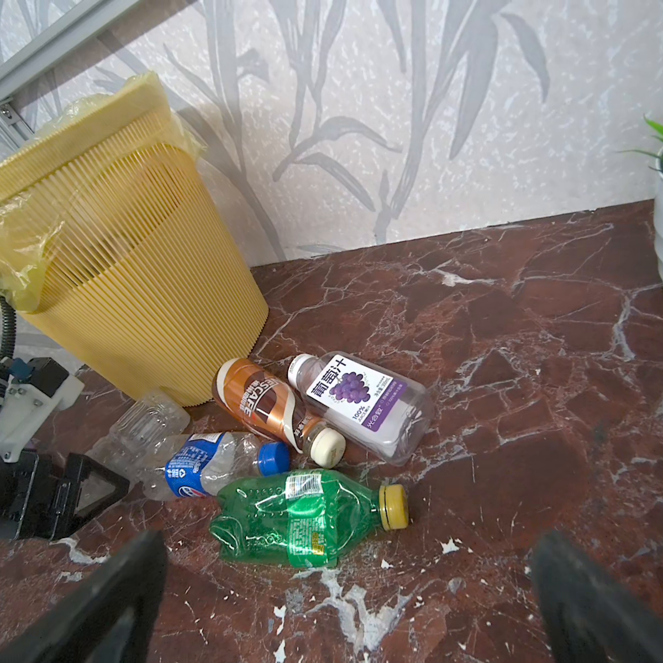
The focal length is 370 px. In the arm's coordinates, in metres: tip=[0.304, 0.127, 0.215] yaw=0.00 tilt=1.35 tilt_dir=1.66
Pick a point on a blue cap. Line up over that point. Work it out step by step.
Blue cap: pixel (274, 459)
Spot straight below the gripper: below the picture
Gap right in the picture ≈ -0.135 m
Gap up in the picture ≈ 0.156 m
Picture right, in the arm's axes = (cos(yaw), sin(yaw)) = (cos(0.00), sin(0.00)) = (1.000, 0.000)
Picture up, in the arm's axes = (-sin(yaw), cos(yaw)) = (0.000, 1.000)
Move = gap right * picture right + gap up * picture up = -0.135 * (1.000, 0.000) + 0.156 * (0.000, 1.000) = (-0.135, 0.156) m
Target = tip + move = (0.304, 0.127) + (-0.135, 0.156) = (0.169, 0.283) m
Distance to move = sqrt((-0.135)^2 + 0.156^2) = 0.206 m
Already lined up (within 0.02 m)? 0.206 >= 0.02, so no
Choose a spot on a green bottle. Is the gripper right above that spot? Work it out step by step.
Green bottle: pixel (296, 519)
Spot straight below the gripper: below the picture
Gap right in the picture ≈ -0.106 m
Gap up in the picture ≈ 0.098 m
Picture right, in the arm's axes = (cos(yaw), sin(yaw)) = (cos(0.00), sin(0.00)) = (1.000, 0.000)
Picture up, in the arm's axes = (-sin(yaw), cos(yaw)) = (0.000, 1.000)
Move = gap right * picture right + gap up * picture up = -0.106 * (1.000, 0.000) + 0.098 * (0.000, 1.000) = (-0.106, 0.098) m
Target = tip + move = (0.304, 0.127) + (-0.106, 0.098) = (0.198, 0.225) m
Distance to move = sqrt((-0.106)^2 + 0.098^2) = 0.144 m
Lined up (within 0.02 m)? 0.144 >= 0.02, so no
